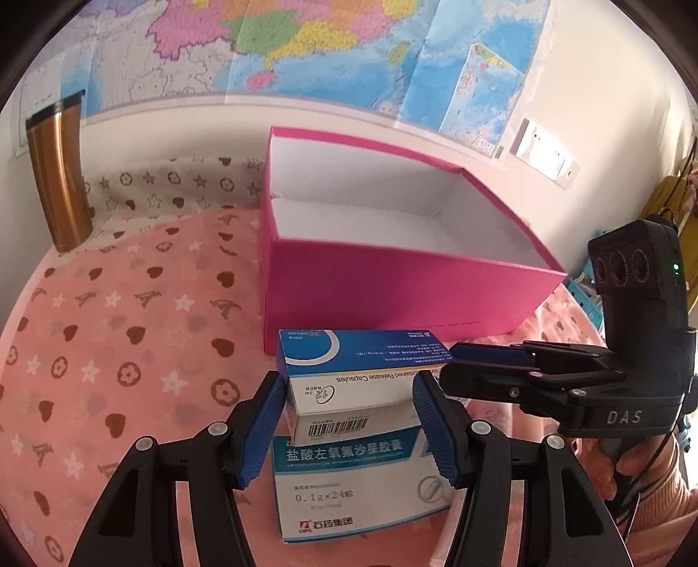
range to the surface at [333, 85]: 26.6 centimeters
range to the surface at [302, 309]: 16.1 centimeters
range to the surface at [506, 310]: 23.6 centimeters
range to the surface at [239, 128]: 28.1 centimeters
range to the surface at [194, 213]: 29.4 centimeters
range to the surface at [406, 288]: 16.7 centimeters
